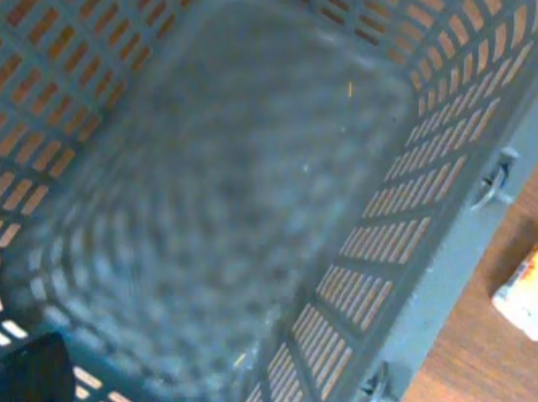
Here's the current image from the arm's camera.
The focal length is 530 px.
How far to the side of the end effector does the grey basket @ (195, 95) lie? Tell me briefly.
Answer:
About 0.129 m to the left, I think.
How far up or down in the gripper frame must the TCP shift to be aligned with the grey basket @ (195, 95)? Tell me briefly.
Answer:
Go 0.073 m down.
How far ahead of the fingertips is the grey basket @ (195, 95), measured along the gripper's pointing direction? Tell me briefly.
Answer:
About 0.393 m along the axis.
